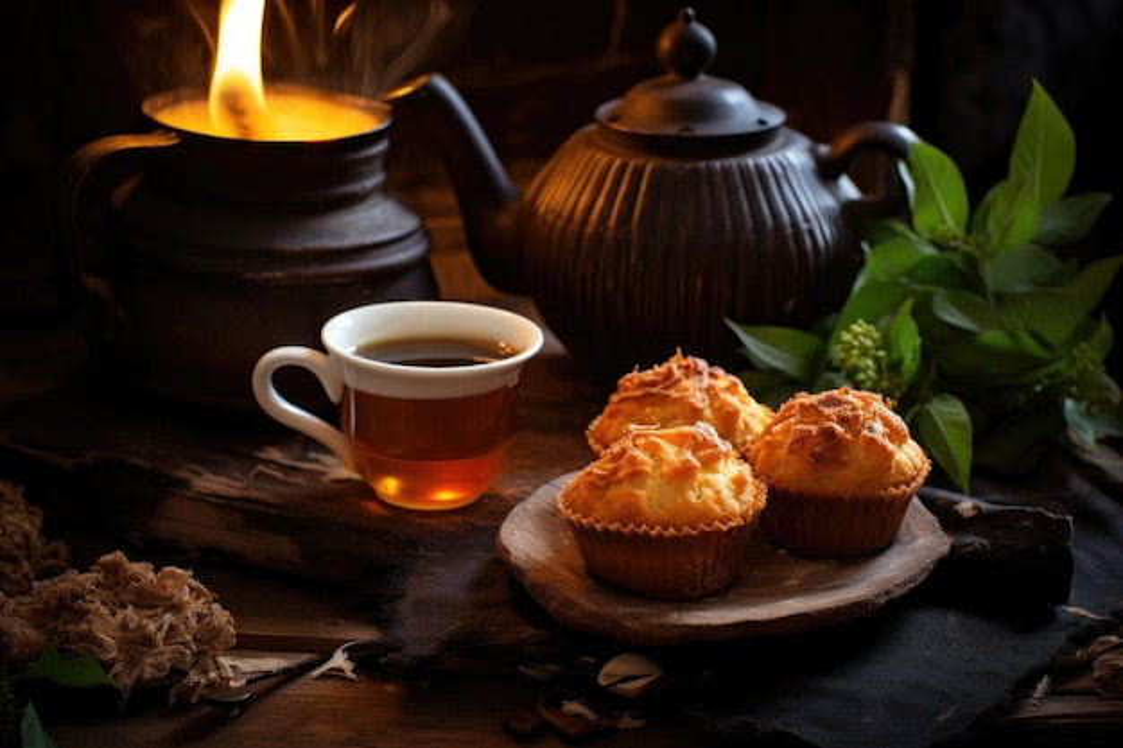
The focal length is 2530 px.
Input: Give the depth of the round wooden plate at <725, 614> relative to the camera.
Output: That's 93.1 centimetres.
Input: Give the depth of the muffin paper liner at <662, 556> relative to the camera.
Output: That's 93.8 centimetres.
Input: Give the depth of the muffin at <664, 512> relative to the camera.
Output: That's 94.1 centimetres.
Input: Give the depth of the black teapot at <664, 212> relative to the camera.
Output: That's 112.9 centimetres.
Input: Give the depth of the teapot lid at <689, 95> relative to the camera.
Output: That's 113.4 centimetres.
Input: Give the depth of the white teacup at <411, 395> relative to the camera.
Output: That's 101.2 centimetres.
